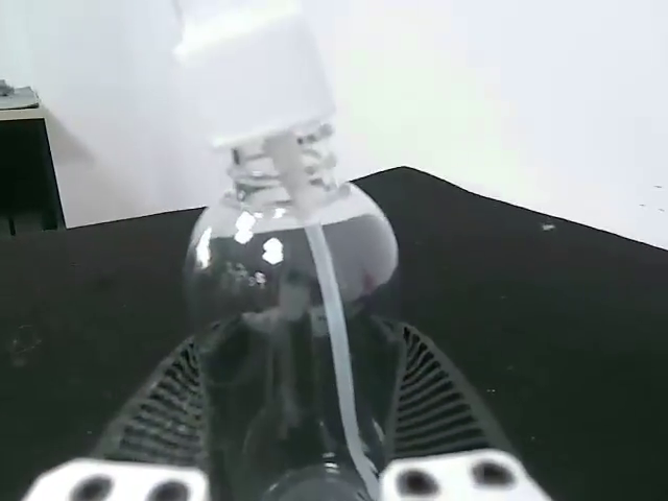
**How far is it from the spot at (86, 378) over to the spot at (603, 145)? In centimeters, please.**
36.8

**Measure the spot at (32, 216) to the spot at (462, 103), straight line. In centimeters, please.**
142.8

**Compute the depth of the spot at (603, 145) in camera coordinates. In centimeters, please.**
35.5

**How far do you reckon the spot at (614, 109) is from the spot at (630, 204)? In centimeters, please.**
7.0

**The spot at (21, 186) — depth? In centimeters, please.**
139.8

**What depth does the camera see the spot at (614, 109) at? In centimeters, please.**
34.4

